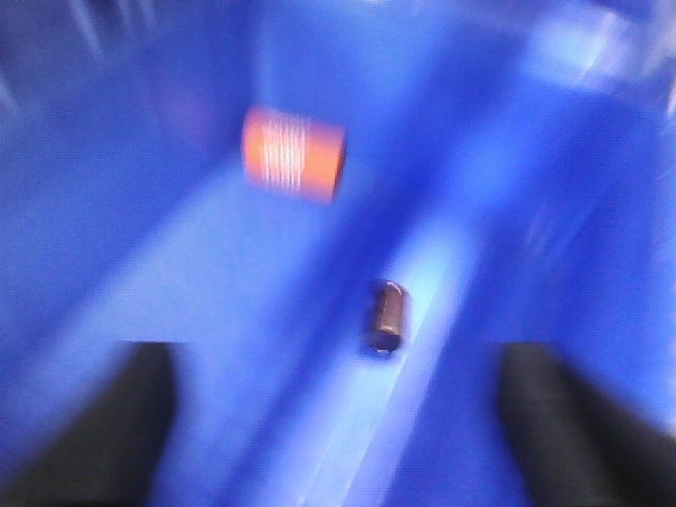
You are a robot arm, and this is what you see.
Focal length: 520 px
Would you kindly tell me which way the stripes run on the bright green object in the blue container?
It's orange-red, not green.
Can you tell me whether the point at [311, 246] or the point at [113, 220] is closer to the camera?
the point at [113, 220]
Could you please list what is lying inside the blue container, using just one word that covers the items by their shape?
Cylinders
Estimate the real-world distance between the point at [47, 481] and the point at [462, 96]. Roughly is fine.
roughly 38 cm
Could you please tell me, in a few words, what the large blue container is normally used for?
Holding or storing items
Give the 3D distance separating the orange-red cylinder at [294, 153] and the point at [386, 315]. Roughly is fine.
roughly 16 cm
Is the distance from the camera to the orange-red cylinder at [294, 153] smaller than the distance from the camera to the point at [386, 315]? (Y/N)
N
